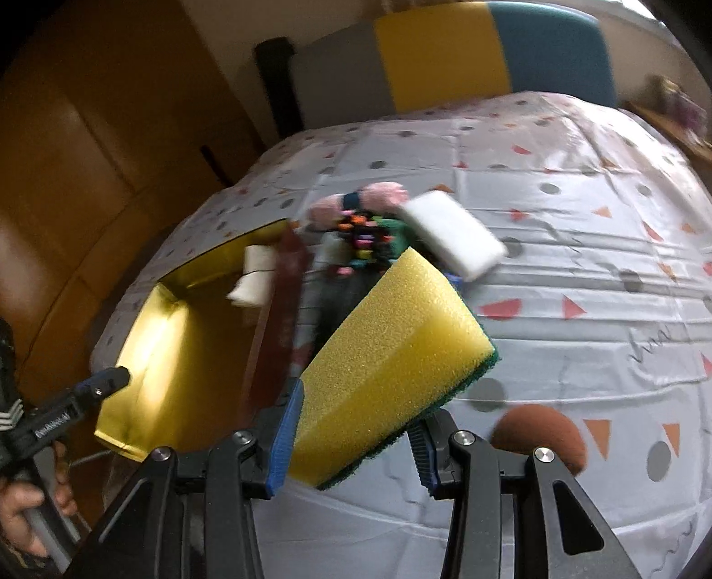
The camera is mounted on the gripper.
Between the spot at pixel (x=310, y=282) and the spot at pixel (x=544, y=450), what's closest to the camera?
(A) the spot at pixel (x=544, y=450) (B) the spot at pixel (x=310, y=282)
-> A
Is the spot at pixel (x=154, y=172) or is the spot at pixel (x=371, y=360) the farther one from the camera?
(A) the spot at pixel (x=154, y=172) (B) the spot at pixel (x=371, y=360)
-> A
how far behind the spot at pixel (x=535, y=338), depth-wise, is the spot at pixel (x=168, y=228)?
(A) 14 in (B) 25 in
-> B
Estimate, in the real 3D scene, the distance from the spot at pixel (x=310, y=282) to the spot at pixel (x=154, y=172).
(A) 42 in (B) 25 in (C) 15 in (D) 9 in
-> A
